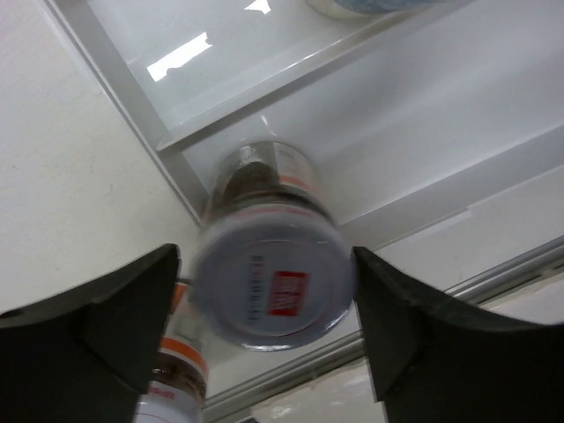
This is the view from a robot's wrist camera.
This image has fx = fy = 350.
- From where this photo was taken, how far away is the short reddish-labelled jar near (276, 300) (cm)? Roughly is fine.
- Roughly 12 cm.
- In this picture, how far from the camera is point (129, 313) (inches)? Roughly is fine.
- Roughly 4 in.
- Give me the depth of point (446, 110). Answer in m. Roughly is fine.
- Roughly 0.20 m.
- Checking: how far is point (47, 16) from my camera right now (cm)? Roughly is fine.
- Roughly 17 cm.
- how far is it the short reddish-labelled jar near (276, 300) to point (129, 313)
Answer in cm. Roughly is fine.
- Roughly 5 cm.
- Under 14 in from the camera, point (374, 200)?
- Yes.
